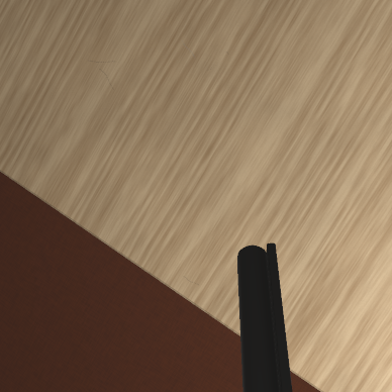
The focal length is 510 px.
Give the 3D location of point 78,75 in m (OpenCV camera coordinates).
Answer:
(-0.087, -0.090, 0.381)

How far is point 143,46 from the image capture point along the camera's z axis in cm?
36.8

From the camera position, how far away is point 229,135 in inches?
13.90

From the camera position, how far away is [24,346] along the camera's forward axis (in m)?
1.18

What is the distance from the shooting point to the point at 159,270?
369 mm

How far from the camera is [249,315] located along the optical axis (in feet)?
0.28

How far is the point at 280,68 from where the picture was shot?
0.34m

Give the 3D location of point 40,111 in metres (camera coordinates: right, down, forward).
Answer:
(-0.117, -0.064, 0.390)

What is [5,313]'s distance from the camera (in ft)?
3.92

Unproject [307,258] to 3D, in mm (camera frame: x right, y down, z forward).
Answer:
(76, 43, 342)

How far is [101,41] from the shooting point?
1.233ft

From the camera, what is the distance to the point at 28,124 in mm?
393

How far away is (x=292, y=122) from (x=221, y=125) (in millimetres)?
49
